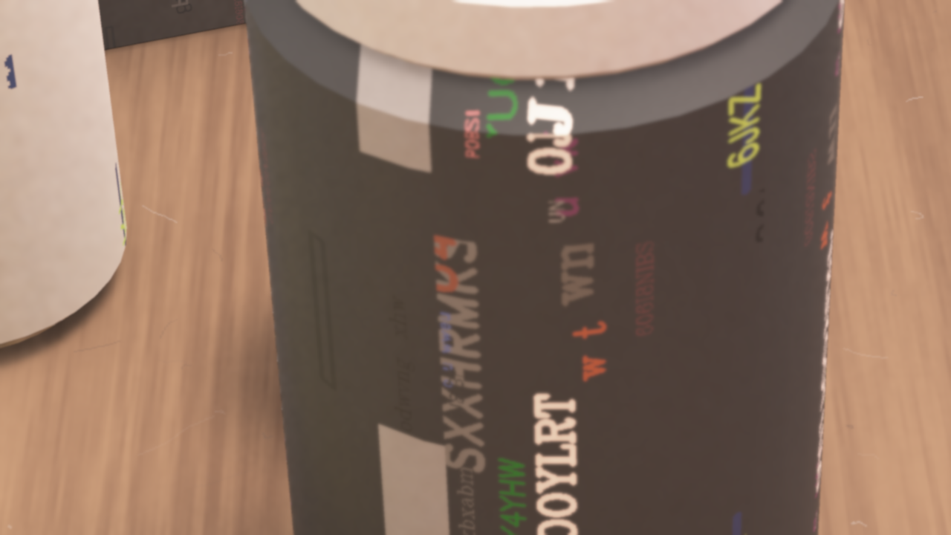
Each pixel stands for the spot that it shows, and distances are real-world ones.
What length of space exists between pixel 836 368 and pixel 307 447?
0.447ft

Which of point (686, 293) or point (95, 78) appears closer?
point (686, 293)

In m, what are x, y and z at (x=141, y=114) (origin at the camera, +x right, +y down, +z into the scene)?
(-0.069, -0.031, 0.650)

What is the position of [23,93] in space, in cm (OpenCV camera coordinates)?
(-7.9, -3.1, 55.6)

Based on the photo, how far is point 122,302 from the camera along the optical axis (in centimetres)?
60.2

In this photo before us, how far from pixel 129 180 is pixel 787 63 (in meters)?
0.234

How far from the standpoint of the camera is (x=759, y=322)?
0.451 m

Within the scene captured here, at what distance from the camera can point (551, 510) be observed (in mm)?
458

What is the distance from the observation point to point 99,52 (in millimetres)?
576

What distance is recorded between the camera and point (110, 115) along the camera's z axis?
1.932 ft

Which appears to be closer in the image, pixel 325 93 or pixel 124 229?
pixel 325 93

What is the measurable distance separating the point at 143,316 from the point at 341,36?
182 millimetres

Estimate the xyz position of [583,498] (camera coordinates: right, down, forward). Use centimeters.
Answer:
(1.6, 3.3, 45.6)

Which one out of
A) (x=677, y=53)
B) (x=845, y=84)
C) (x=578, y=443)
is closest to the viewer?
(x=677, y=53)

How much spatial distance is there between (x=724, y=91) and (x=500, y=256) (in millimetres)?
38

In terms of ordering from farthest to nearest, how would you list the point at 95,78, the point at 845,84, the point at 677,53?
the point at 845,84
the point at 95,78
the point at 677,53

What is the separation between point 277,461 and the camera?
0.565 meters

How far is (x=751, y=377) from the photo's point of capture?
1.497 feet

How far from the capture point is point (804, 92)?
0.434 metres

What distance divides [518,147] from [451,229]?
18mm

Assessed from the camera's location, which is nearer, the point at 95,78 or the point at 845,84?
the point at 95,78

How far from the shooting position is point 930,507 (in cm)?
55.1

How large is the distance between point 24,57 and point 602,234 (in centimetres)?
16.1
